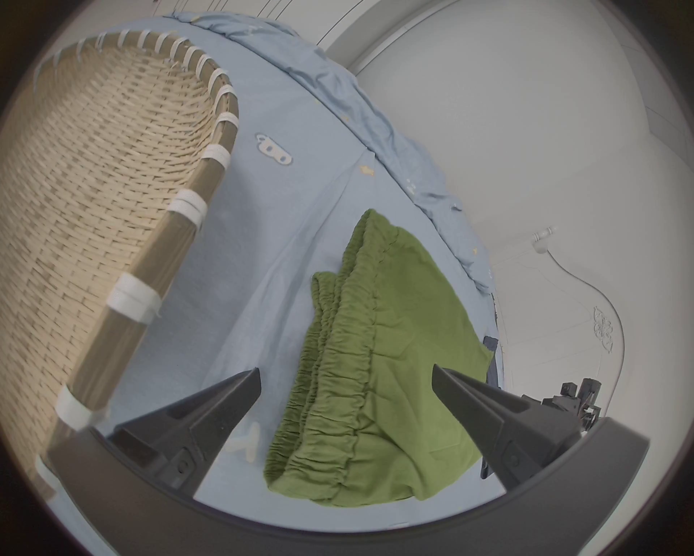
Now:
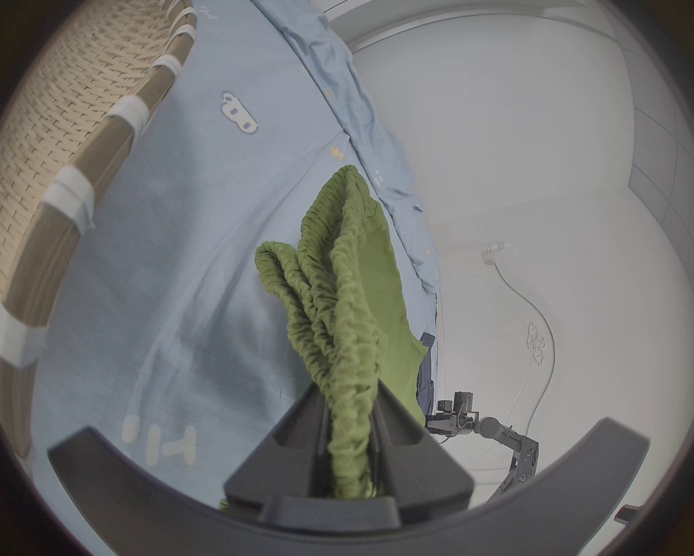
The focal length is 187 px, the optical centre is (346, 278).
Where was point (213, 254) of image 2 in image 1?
[273, 266]
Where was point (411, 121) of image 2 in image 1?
[429, 125]
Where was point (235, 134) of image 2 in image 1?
[275, 167]
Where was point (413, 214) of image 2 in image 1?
[453, 214]
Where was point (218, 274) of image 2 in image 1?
[280, 282]
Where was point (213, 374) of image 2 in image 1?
[279, 371]
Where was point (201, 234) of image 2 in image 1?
[261, 250]
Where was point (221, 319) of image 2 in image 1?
[285, 321]
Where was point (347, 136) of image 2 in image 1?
[372, 153]
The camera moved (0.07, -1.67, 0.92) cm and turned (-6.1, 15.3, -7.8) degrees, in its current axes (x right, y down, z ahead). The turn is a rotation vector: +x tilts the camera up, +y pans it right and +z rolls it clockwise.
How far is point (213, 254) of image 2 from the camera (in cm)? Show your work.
Same point in image 1: (273, 266)
Lens distortion: too large to triangulate
Estimated depth: about 10.4 cm
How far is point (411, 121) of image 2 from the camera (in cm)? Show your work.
Same point in image 1: (429, 125)
Lens distortion: too large to triangulate
Estimated depth: about 102.6 cm
